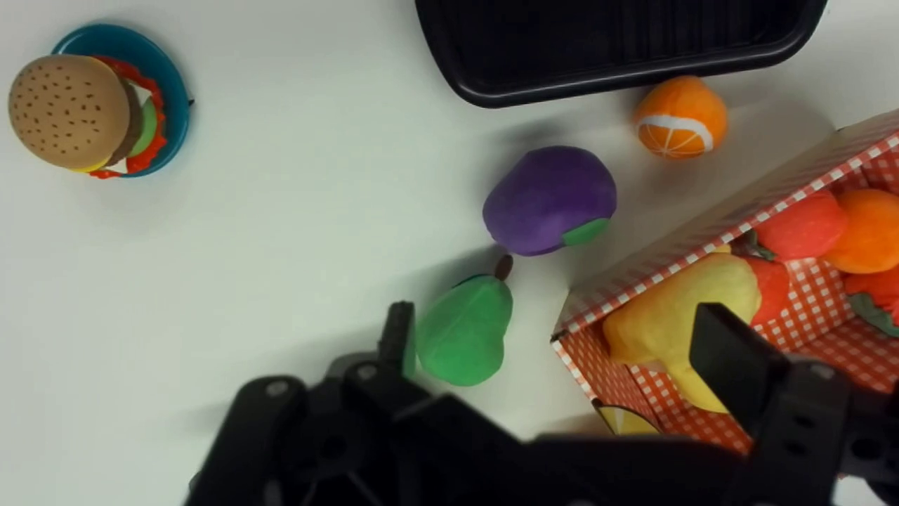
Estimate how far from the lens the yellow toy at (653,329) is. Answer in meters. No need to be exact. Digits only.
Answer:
0.31
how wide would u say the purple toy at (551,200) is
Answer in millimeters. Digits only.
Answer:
86
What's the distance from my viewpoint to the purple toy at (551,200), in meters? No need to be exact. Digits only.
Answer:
0.31
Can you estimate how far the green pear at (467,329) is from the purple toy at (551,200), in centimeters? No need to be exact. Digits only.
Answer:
10
